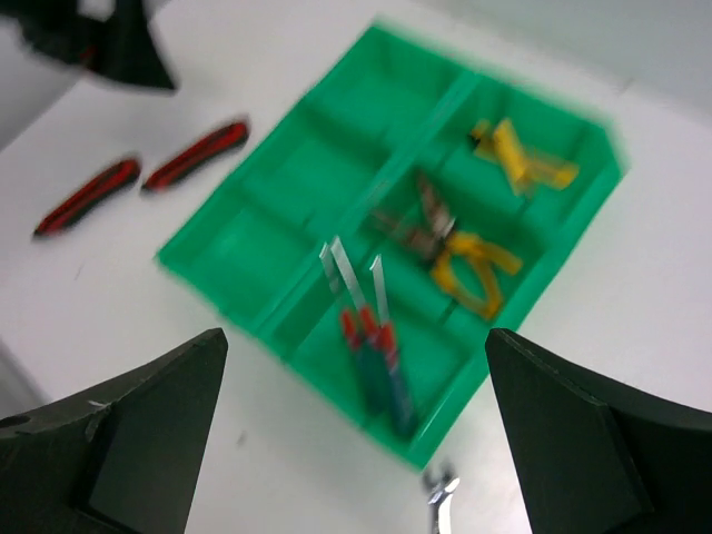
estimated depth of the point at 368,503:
39.2 centimetres.
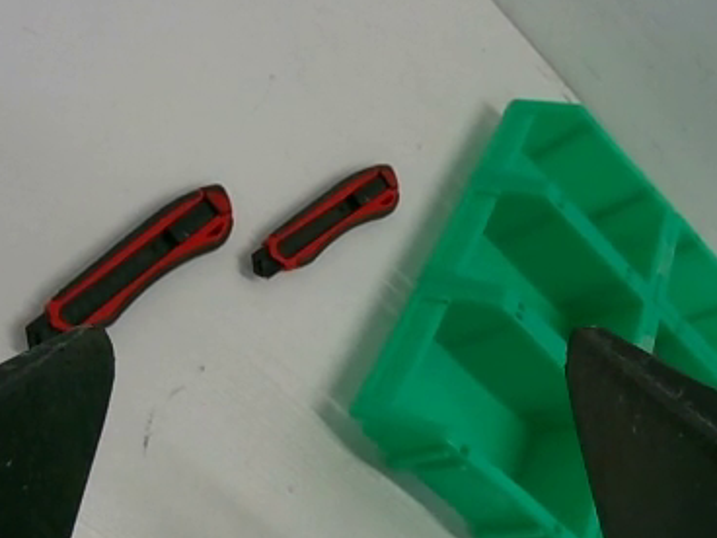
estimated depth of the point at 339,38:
62.5 centimetres.
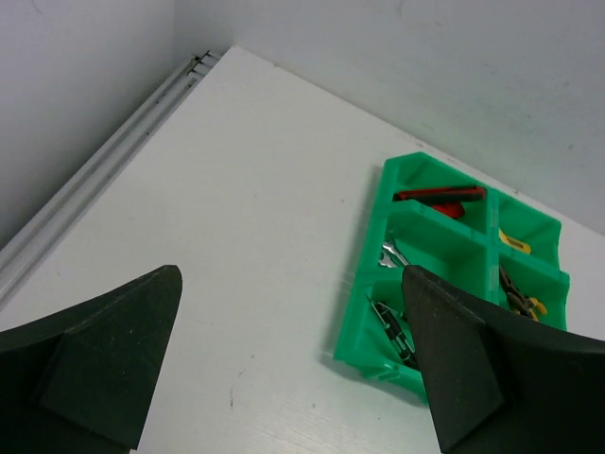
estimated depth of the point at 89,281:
42.0 centimetres.
